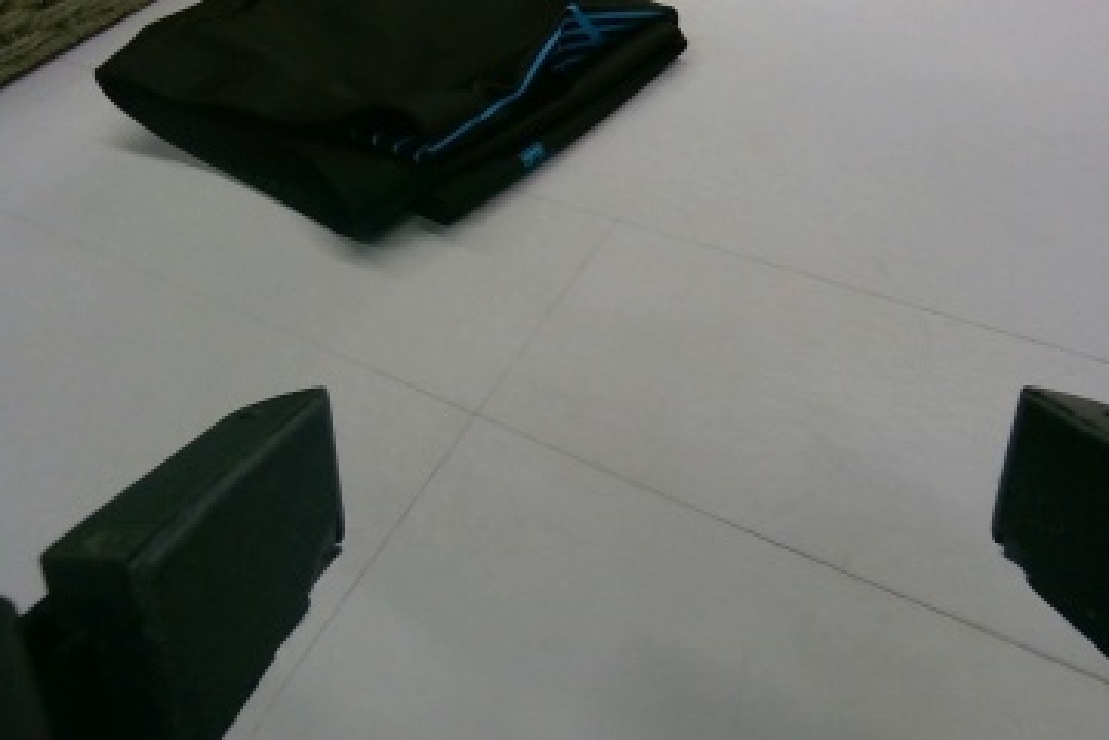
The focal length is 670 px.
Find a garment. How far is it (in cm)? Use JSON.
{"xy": [368, 106], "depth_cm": 23.4}
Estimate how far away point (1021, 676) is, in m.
0.15
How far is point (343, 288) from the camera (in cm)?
23.7
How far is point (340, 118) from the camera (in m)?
0.24
